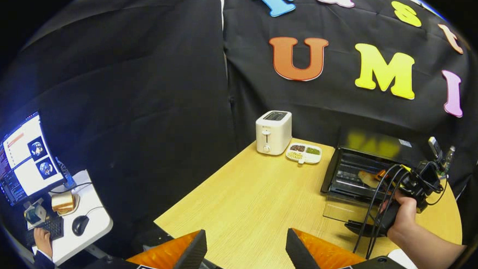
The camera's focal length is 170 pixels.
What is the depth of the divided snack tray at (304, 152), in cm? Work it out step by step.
Physical span ≈ 16.2 cm
Edge pixels: (286, 150), (321, 157)
Span in the image = sqrt((321 - 286)^2 + (157 - 150)^2) = 36 px
Distance = focal length * physical span / span in the image = 170 * 16.2 / 36 = 76.5 cm
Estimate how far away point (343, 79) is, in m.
0.765
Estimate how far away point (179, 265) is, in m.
0.080
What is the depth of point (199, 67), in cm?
75.6
